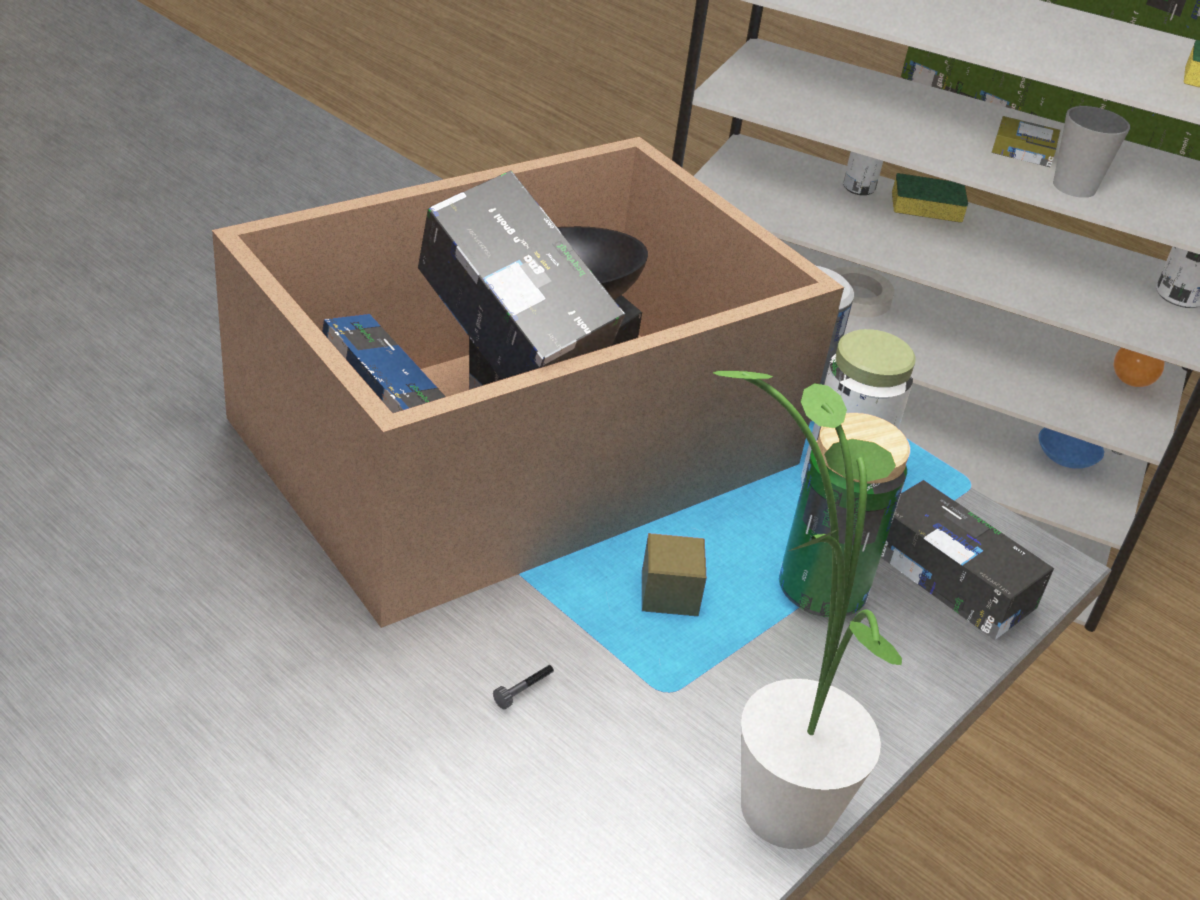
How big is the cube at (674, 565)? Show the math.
Real size ≈ 5.4 cm
Edge pixels: (670, 613), (677, 536)
Size in pixels = √((677 - 670)² + (613 - 536)²) = 77 px
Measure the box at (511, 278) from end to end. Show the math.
Real size ≈ 13.7 cm
Edge pixels: (451, 198), (571, 358)
Size in pixels = √((571 - 451)² + (358 - 198)²) = 200 px
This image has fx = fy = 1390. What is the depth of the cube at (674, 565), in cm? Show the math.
Distance from the camera = focal length · real size / size in pixels = 1390 · 5.4 / 77 = 97.5 cm
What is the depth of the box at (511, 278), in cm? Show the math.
Distance from the camera = focal length · real size / size in pixels = 1390 · 13.7 / 200 = 95.2 cm
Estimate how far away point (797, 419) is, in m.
0.70
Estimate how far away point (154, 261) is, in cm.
126.7
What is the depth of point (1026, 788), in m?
1.98
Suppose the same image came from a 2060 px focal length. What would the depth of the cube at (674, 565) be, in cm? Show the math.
Distance from the camera = focal length · real size / size in pixels = 2060 · 5.4 / 77 = 144.5 cm
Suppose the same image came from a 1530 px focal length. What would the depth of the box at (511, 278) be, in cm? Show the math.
Distance from the camera = focal length · real size / size in pixels = 1530 · 13.7 / 200 = 104.8 cm
